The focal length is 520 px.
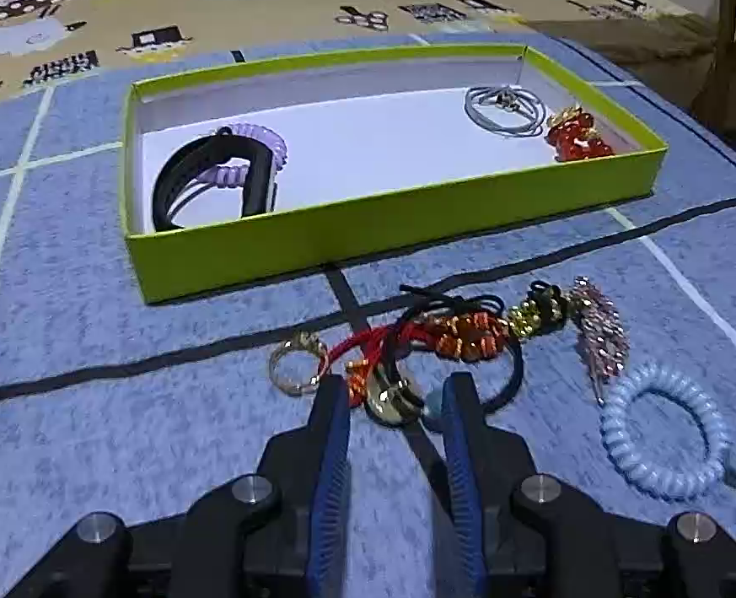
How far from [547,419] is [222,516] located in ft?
0.401

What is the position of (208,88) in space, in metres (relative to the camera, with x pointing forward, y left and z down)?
(0.280, 0.096, -0.123)

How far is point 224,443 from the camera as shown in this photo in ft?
0.506

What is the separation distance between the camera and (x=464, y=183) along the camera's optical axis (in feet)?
0.674

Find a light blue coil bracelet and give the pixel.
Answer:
[664,439]

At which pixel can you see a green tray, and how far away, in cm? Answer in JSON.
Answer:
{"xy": [401, 224], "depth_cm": 21.0}

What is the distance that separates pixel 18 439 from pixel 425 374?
145 millimetres

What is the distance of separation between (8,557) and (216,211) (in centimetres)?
17.1

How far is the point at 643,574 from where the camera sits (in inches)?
2.54

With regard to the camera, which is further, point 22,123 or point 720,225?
point 22,123

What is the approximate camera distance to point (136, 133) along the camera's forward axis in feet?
0.842

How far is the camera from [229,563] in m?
0.065

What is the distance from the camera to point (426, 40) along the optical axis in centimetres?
40.7

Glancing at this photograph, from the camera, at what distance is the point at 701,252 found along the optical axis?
0.232 m

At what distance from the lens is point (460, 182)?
204 millimetres

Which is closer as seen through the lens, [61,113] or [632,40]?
[61,113]

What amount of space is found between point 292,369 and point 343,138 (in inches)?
6.13

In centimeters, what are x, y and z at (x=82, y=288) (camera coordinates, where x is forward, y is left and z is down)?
(19.5, 12.0, -0.2)

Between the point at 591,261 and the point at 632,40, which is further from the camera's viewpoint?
the point at 632,40
